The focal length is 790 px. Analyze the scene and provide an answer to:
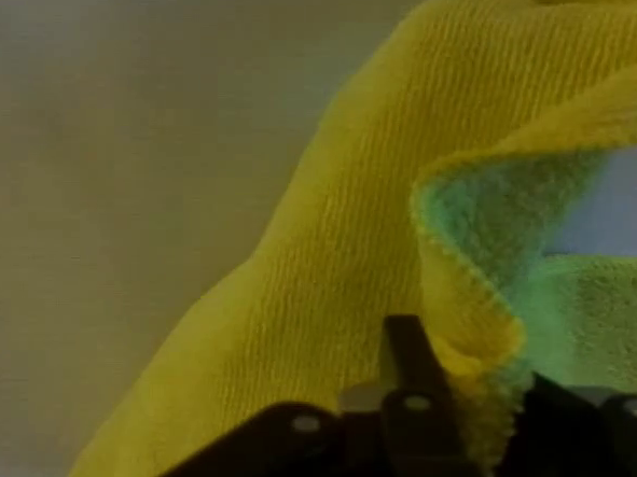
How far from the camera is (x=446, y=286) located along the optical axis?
147 millimetres

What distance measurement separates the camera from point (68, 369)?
0.912 ft

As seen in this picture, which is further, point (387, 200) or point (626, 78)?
point (387, 200)

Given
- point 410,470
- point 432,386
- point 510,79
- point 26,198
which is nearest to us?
point 410,470

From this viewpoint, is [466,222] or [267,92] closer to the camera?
[466,222]

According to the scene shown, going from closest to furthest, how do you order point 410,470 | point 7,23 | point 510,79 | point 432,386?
point 410,470
point 432,386
point 510,79
point 7,23

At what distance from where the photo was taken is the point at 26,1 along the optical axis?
0.21 meters

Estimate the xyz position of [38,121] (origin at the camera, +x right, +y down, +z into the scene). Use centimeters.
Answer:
(-8.3, -3.5, 23.1)

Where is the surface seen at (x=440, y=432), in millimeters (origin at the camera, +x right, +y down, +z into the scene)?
(18, 30, 120)

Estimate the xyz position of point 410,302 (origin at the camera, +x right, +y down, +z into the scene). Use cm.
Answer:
(2.0, 1.4, 17.0)

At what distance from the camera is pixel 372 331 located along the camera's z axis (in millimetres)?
171

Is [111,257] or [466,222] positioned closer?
[466,222]

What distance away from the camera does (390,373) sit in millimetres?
144

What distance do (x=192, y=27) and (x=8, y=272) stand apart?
0.10 m

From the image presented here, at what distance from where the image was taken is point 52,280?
259mm

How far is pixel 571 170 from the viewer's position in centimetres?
15.2

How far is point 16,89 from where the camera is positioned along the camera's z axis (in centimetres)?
22.6

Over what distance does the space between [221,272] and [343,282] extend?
0.312 feet

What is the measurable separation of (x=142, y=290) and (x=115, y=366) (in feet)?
0.12

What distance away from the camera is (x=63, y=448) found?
0.975ft

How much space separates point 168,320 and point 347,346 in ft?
0.37

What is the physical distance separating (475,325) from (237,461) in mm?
57

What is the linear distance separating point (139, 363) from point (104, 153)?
0.08m
